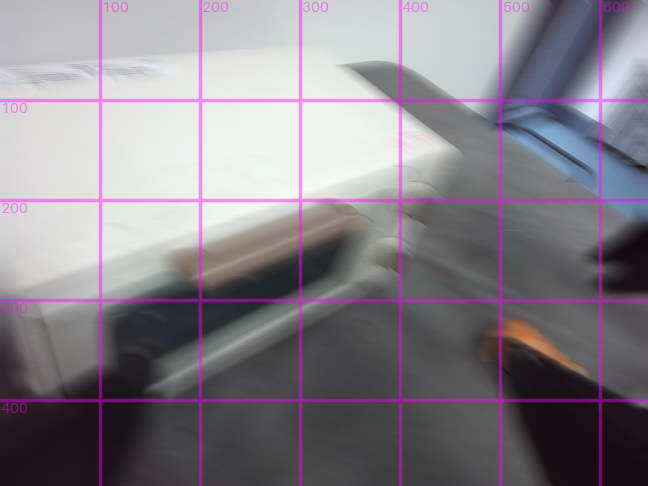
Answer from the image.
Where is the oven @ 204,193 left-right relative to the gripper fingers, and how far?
Estimate: 8.3 cm to the left.
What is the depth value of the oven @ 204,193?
Close to 29.7 cm.
